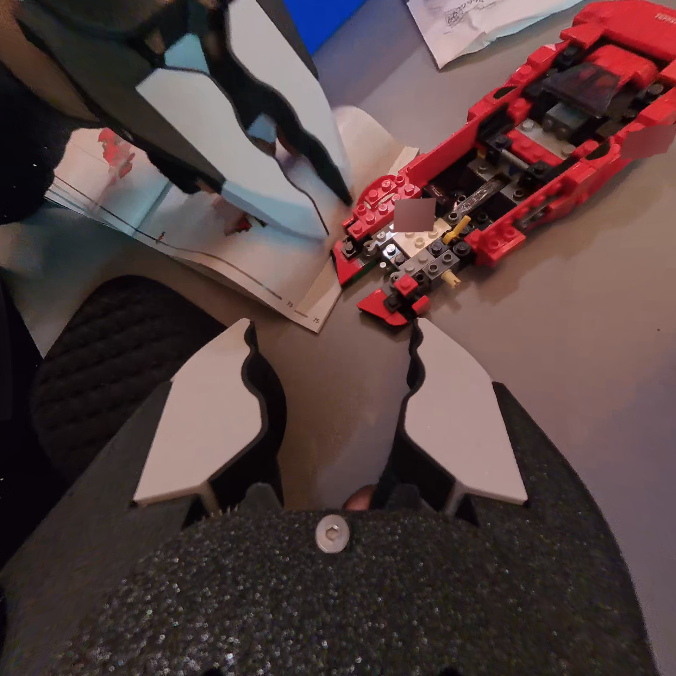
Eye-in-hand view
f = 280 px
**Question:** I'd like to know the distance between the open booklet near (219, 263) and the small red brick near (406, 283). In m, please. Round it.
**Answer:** Approximately 0.12 metres.

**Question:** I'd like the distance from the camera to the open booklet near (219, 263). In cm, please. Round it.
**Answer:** Close to 18 centimetres.

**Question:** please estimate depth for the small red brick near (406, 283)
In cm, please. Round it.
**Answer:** 13 centimetres from the camera.

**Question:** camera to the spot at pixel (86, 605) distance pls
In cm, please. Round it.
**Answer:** The spot at pixel (86, 605) sits about 4 centimetres away.

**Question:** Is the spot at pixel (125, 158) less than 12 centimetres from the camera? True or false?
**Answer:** False.

